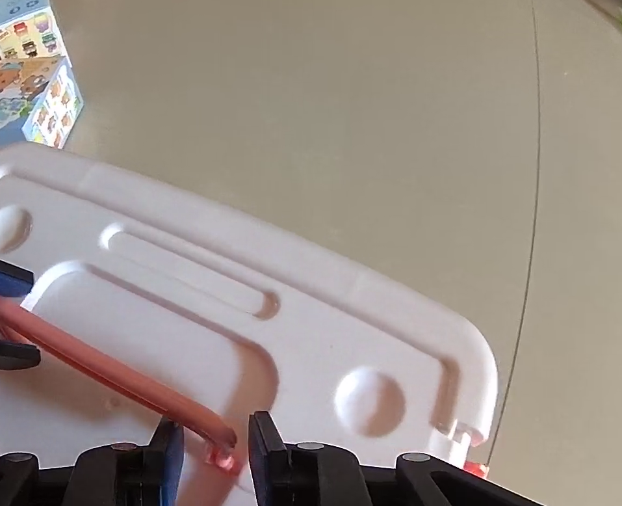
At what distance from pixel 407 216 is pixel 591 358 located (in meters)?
0.214

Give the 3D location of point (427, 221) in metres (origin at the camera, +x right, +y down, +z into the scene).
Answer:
(0.104, -0.029, 0.426)

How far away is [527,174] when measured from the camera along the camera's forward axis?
473 mm

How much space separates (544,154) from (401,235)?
22.2 cm

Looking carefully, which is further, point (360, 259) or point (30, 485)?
point (360, 259)

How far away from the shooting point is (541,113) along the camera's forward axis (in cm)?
52.7

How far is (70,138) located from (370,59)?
33.6 centimetres

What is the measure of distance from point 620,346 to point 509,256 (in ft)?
0.474

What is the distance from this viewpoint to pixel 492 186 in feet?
1.499

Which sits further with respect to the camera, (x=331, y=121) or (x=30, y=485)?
(x=331, y=121)

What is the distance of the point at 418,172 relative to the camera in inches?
17.81

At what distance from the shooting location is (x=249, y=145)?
0.446 m

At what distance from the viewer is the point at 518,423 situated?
348 millimetres

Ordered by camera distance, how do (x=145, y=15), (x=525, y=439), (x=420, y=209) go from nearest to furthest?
(x=525, y=439) < (x=420, y=209) < (x=145, y=15)

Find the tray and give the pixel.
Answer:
[305,324]

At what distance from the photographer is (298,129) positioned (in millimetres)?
461

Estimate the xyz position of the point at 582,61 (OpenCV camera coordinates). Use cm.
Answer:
(41.8, -29.2, 61.1)

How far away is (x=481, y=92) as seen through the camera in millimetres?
526

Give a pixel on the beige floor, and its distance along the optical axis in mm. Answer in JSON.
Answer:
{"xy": [305, 49], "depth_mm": 524}
